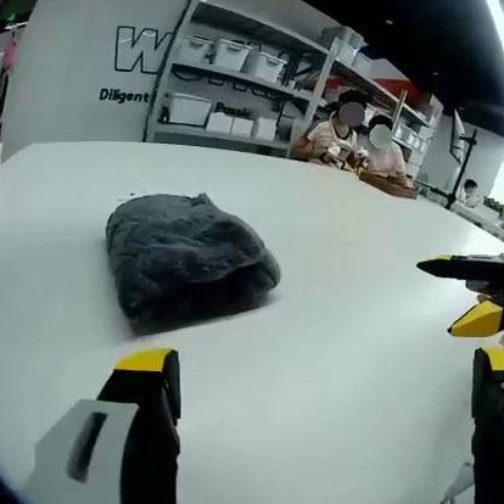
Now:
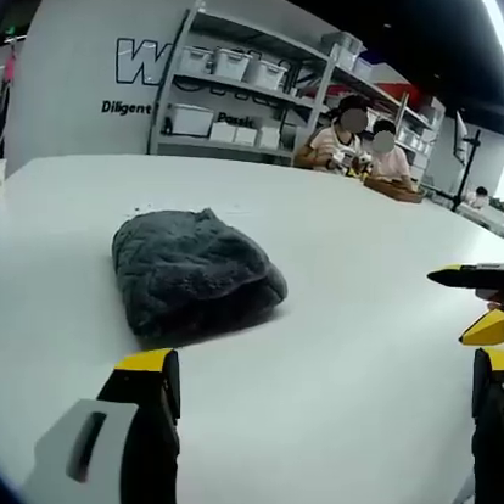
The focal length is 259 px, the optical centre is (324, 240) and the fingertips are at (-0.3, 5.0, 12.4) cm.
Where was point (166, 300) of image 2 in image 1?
[159, 281]
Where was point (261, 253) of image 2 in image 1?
[256, 238]
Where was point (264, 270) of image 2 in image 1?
[259, 255]
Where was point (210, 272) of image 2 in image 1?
[204, 254]
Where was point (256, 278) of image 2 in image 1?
[250, 262]
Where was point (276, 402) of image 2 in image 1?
[269, 389]
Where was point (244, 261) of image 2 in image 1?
[238, 244]
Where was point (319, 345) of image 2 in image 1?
[312, 332]
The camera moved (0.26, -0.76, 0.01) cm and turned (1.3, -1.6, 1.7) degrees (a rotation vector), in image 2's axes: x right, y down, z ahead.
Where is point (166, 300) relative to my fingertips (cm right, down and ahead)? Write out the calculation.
In image 1: (159, 281)
Lens distortion: too large to triangulate
Depth by eye: about 17.9 cm
Right of the camera: about -12.9 cm
Down from the camera: about 4.9 cm
From the fingertips = (right, down, depth) - fingertips = (-12.9, 4.9, 17.9) - (-0.3, 5.0, 12.4) = (-12.6, -0.1, 5.5) cm
Is that point where the fingertips would close? no
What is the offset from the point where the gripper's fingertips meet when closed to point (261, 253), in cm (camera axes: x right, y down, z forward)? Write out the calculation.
In image 1: (256, 238)
Lens distortion: small
Without the rotation = (256, 238) rotated by (-1.3, 1.6, -1.7) degrees = (264, 246)
Parallax in y = 246 - 253 = -7 px, too small to triangulate
Depth by eye: about 25.4 cm
Right of the camera: about -6.3 cm
Down from the camera: about 1.4 cm
From the fingertips = (right, down, depth) - fingertips = (-6.3, 1.4, 25.4) - (-0.3, 5.0, 12.4) = (-6.0, -3.6, 13.0) cm
Is that point where the fingertips would close? no
